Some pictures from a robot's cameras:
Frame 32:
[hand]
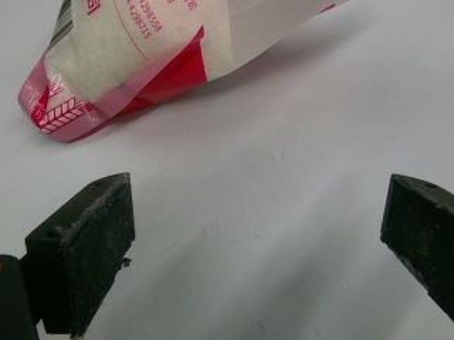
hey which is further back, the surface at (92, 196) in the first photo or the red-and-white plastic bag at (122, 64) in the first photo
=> red-and-white plastic bag at (122, 64) in the first photo
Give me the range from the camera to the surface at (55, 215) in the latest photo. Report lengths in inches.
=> 2.8
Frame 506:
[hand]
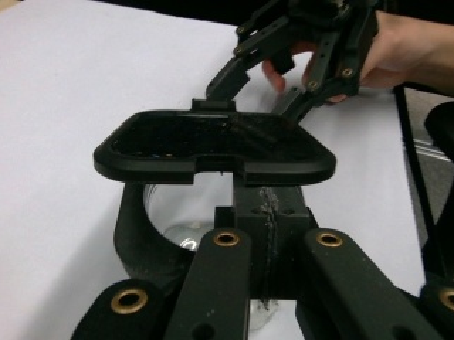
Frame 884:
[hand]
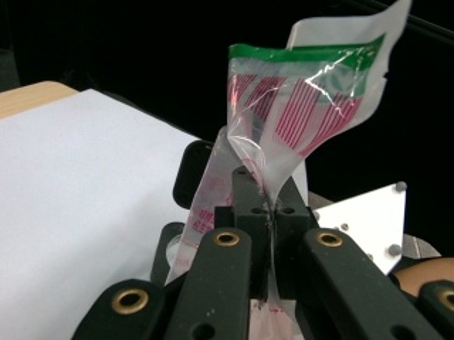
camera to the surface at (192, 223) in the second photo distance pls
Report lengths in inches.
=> 8.3
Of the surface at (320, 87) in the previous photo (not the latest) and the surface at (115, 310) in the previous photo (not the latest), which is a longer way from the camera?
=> surface at (320, 87) in the previous photo (not the latest)
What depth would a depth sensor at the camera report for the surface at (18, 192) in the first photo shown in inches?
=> 5.6
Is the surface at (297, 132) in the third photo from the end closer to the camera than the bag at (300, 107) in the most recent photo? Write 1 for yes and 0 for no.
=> 0
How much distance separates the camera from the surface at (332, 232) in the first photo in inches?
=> 5.3
